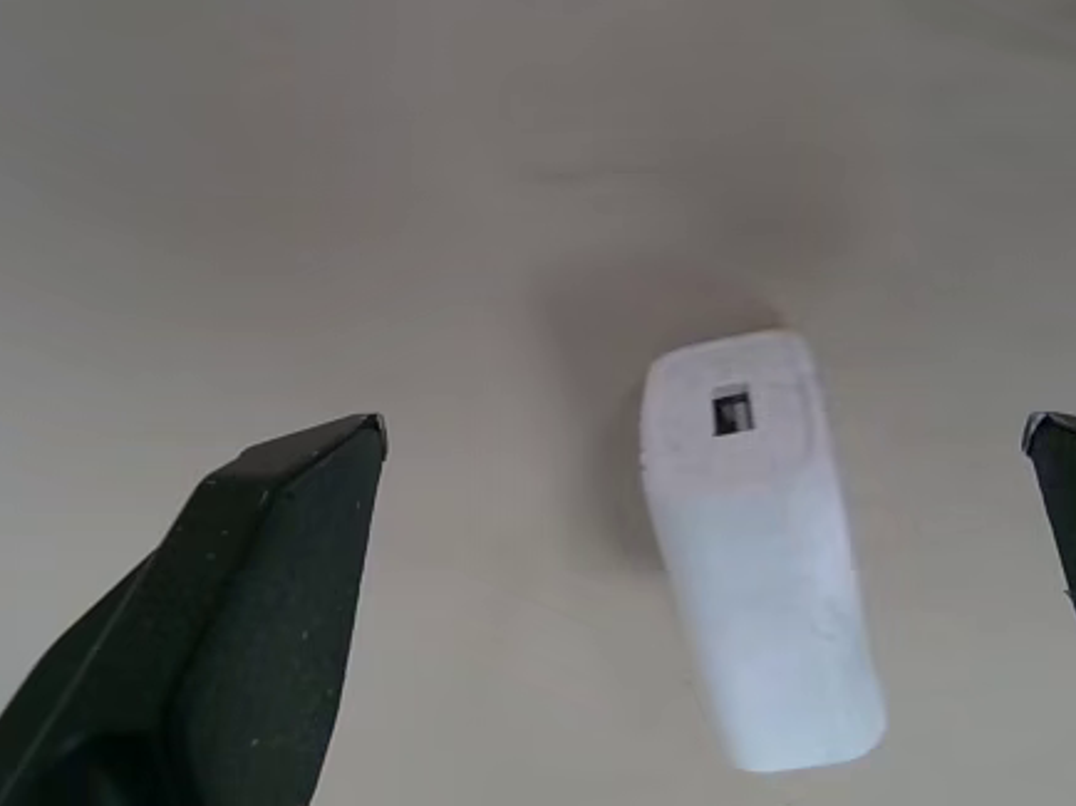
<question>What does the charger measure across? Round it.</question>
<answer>2 centimetres</answer>
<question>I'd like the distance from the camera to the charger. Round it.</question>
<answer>12 centimetres</answer>
